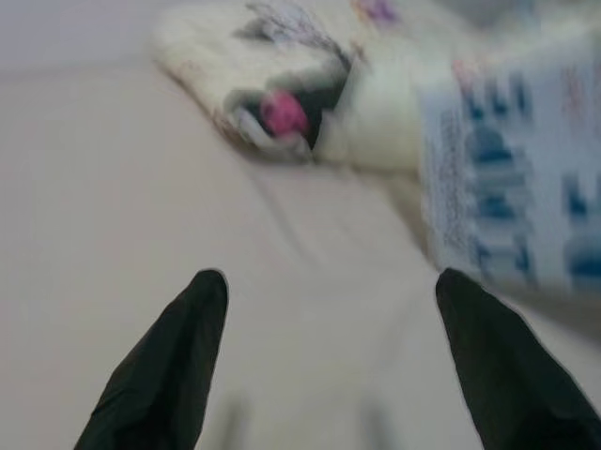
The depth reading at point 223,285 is 0.107 m.
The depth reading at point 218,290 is 0.101 m.
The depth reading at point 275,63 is 0.503 m.
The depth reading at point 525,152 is 0.234 m.
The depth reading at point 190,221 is 0.332 m.
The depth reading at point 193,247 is 0.307 m.
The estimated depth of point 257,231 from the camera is 0.320 m.
